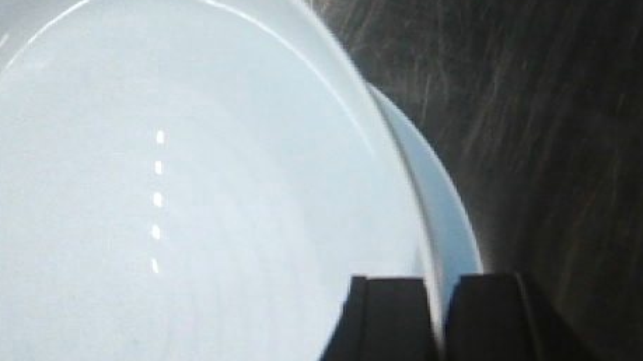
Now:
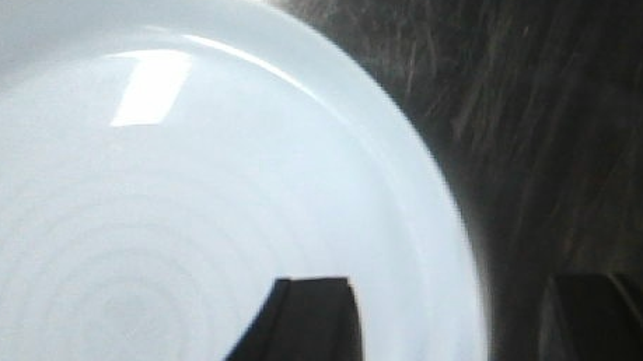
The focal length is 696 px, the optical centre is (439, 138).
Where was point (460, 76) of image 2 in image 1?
[468, 103]
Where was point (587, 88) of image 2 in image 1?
[577, 114]
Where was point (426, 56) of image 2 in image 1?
[439, 86]
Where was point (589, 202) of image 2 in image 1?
[578, 211]
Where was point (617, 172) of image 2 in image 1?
[602, 186]
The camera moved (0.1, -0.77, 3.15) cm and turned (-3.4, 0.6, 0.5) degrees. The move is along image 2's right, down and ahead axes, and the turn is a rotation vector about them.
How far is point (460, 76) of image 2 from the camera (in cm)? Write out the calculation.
Same point in image 1: (468, 103)
Lens distortion: small
Without the rotation = (468, 103) rotated by (3.4, -0.6, -0.5) degrees = (460, 61)
Disparity in y = 61 − 76 = -15 px
Pixels from centre = 61 − 138 = -77 px
Depth = (focal length × move down − pixels from centre × move ahead) ÷ disparity = (696 × (-0.77) − (-77) × 3.15) ÷ (-15) = (-535.92 − (-242.55)) ÷ (-15) = -293.37 ÷ (-15) = 19.6 cm
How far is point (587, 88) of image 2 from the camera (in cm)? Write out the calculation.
Same point in image 1: (577, 114)
Lens distortion: small
Without the rotation = (577, 114) rotated by (3.4, -0.6, -0.5) degrees = (570, 71)
Disparity in x = 570 − 587 = -17 px
Pixels from centre = 570 − 439 = 131 px
Depth = (focal length × move right − pixels from centre × move ahead) ÷ disparity = (696 × 0.1 − 131 × 3.15) ÷ (-17) = (69.6 − 412.65) ÷ (-17) = -343.05 ÷ (-17) = 20.2 cm
